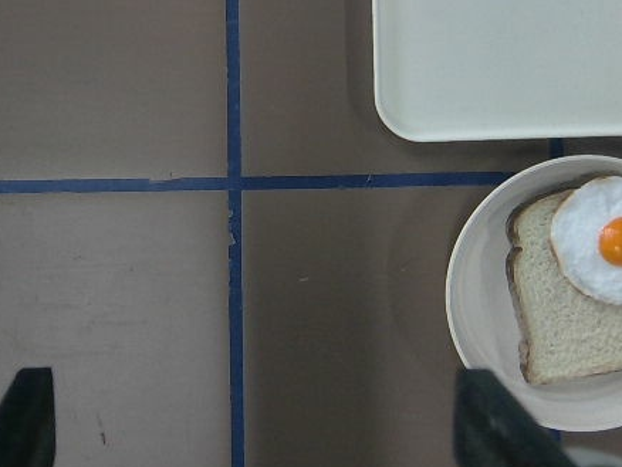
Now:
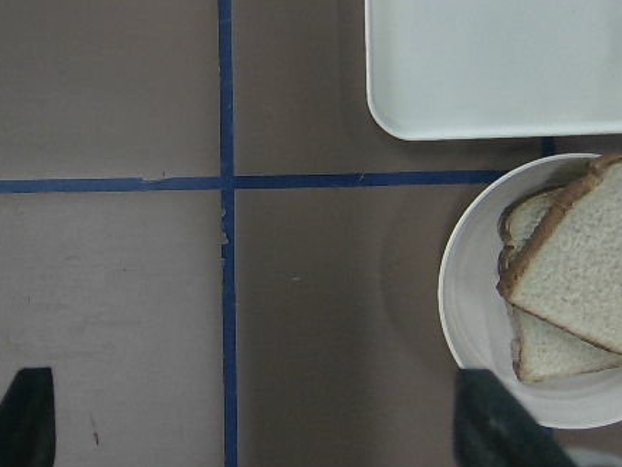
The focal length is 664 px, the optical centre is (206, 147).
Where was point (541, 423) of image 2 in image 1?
[545, 425]
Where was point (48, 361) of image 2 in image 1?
[55, 360]
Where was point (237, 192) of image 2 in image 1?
[244, 193]
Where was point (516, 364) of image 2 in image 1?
[524, 366]
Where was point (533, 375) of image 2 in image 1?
[540, 377]
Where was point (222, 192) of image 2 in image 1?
[229, 193]
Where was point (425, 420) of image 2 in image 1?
[432, 422]
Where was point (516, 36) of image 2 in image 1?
[524, 37]
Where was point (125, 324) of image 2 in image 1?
[132, 324]
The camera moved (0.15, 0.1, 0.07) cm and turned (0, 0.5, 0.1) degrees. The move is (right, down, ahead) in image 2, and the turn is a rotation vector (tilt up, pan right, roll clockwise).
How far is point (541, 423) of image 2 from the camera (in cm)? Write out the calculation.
Match in image 1: (545, 425)
Lens distortion: small
With the camera's turn undone = (545, 425) rotated by (0, -0.5, -0.1) degrees = (538, 423)
Disparity in x = 538 - 541 = -3 px, too small to triangulate
Depth ~ 46.8 cm
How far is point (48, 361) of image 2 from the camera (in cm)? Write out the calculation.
Match in image 1: (55, 360)
Lens distortion: small
With the camera's turn undone = (55, 360) rotated by (0, -0.5, -0.1) degrees = (49, 361)
Disparity in x = 49 - 48 = 1 px, too small to triangulate
Depth ~ 50.5 cm
